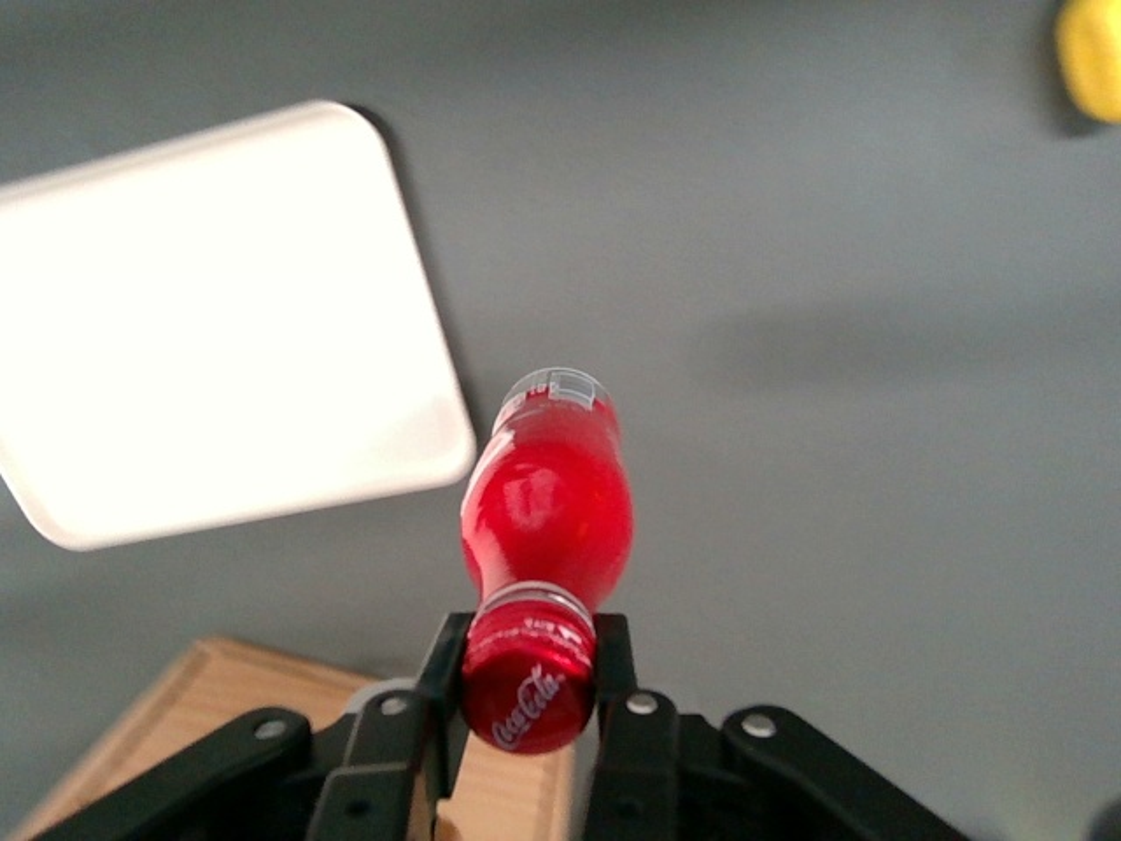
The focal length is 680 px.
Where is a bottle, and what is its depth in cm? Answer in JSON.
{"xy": [547, 521], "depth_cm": 16.6}
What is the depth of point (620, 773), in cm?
8.5
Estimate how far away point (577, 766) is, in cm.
60.9
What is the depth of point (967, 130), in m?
0.41
